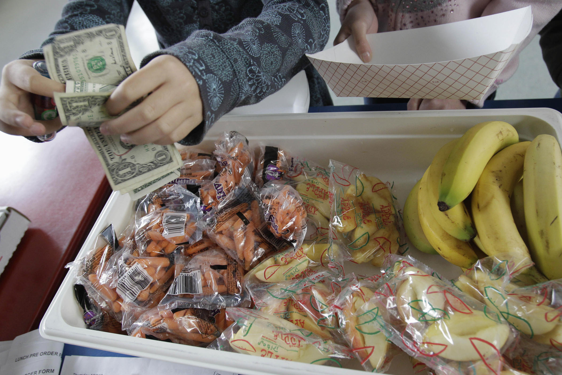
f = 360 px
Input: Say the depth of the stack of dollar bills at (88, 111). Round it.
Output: The depth is 31 centimeters.
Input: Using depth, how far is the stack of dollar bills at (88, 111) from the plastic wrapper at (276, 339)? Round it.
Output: That's roughly 27 centimeters.
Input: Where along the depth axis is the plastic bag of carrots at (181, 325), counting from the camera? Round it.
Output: It's roughly 41 centimeters from the lens.
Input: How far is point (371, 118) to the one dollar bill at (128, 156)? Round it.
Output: Around 31 centimeters.
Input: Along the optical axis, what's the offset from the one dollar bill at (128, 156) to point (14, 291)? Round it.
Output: By about 21 centimeters.
